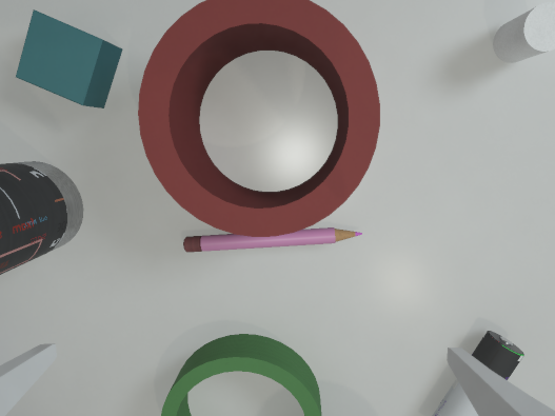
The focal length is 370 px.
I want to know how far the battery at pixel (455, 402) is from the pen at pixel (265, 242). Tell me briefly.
Somewhere around 144 mm.
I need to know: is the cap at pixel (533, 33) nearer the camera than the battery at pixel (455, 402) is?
yes
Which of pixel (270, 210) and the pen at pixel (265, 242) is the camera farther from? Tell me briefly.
Probably the pen at pixel (265, 242).
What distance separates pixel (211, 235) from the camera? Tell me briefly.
211 mm.
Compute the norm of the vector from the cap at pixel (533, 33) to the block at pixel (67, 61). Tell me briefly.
That's roughly 217 mm.
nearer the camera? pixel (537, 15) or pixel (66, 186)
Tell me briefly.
Closer: pixel (537, 15)
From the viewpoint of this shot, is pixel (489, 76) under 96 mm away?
no
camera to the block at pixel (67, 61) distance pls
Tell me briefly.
The camera is 181 mm from the block at pixel (67, 61).
